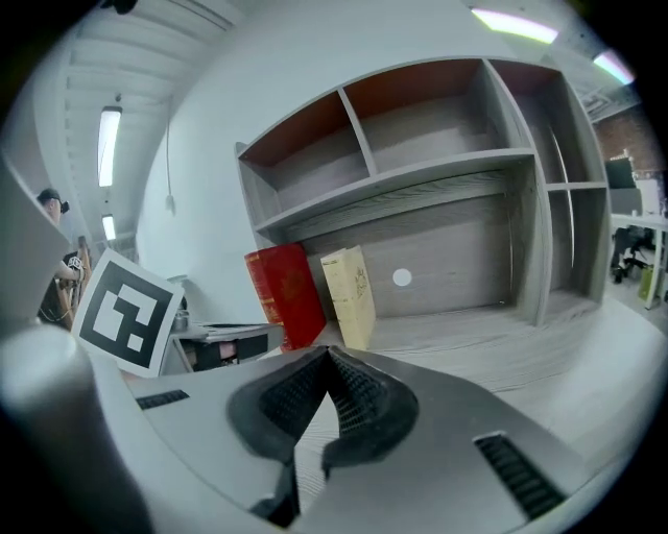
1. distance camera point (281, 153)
37.7 cm from the camera.
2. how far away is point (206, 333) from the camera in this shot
I'd say 10.1 cm.
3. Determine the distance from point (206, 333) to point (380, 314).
Looks like 42.1 cm.
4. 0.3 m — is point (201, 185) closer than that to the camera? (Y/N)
N.
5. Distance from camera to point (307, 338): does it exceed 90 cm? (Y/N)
N.
